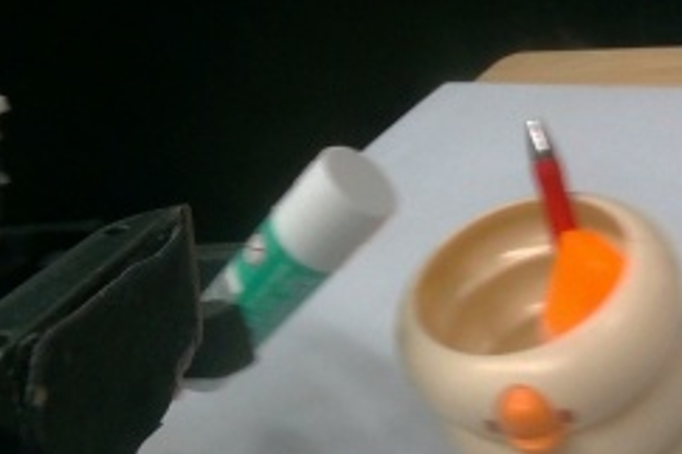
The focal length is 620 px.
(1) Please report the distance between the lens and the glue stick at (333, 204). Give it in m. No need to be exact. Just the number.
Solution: 0.16
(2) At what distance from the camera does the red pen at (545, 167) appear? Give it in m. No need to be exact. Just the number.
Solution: 0.23
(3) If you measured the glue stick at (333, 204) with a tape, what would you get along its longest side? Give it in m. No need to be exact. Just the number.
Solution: 0.06
